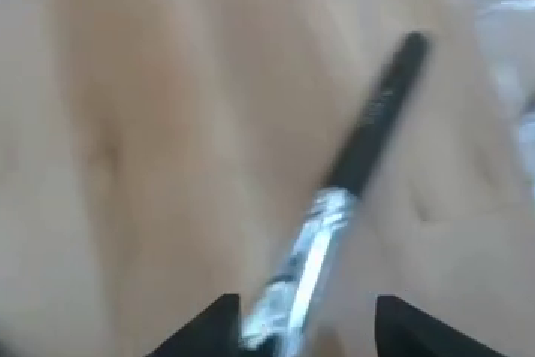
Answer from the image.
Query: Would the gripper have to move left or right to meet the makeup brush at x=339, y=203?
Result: right
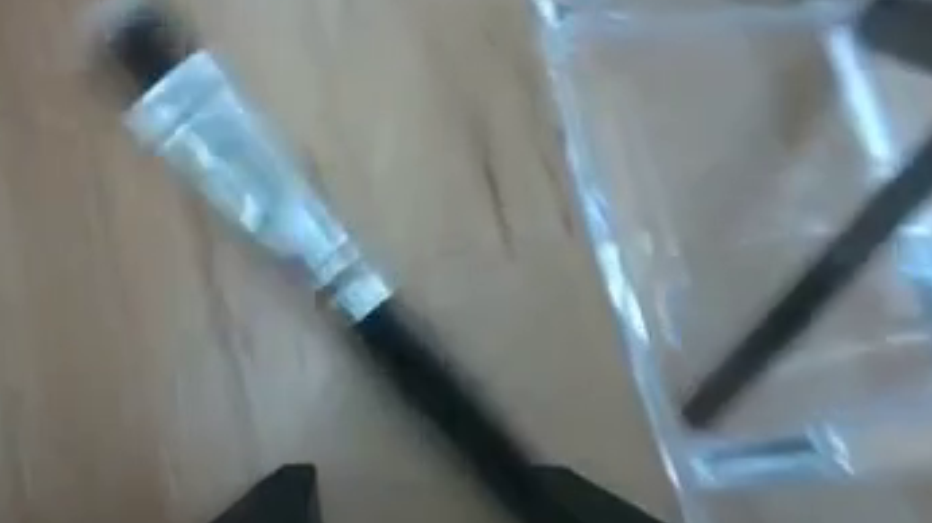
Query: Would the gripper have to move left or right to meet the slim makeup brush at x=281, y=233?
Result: left
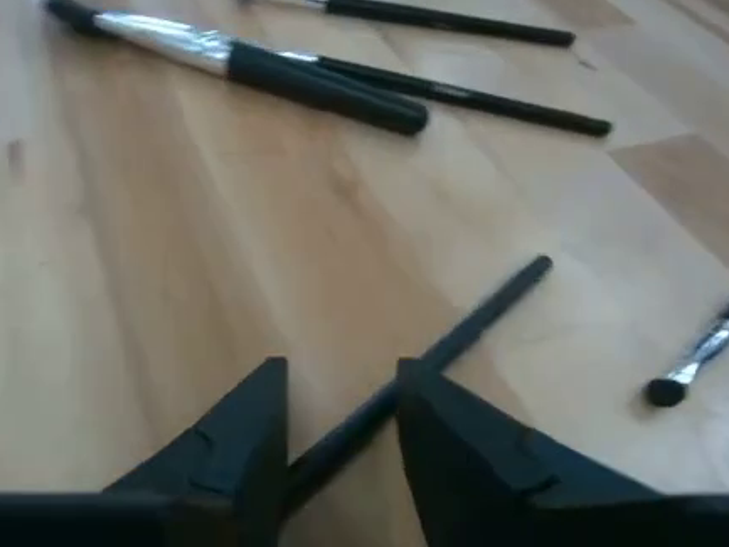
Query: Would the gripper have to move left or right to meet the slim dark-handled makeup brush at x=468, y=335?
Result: right
